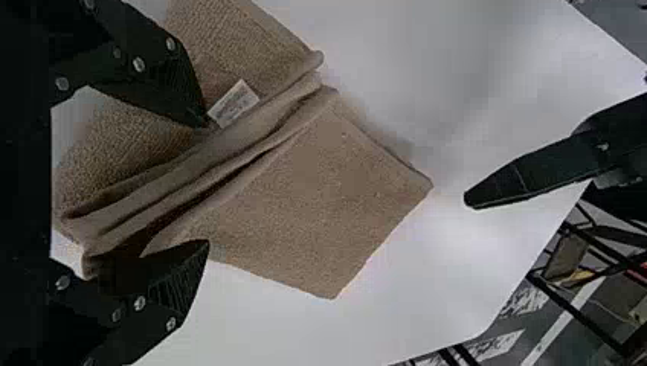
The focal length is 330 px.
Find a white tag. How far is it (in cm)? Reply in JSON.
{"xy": [234, 102], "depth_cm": 23.7}
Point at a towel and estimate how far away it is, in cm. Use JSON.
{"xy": [328, 199], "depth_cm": 31.3}
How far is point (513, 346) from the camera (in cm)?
398.9
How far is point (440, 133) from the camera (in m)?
0.362
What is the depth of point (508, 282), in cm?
66.6
